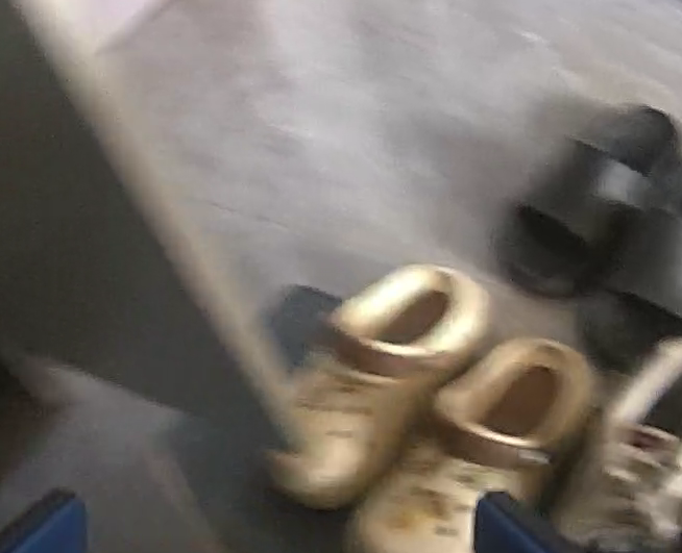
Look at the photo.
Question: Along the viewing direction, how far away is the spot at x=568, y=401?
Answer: 0.608 m.

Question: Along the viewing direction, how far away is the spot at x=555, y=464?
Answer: 0.605 m.

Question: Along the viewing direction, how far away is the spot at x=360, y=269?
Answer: 0.809 m.

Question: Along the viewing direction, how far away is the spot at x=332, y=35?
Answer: 1.111 m.

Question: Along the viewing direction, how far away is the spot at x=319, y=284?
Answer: 0.810 m.

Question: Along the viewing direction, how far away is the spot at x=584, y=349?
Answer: 0.680 m.

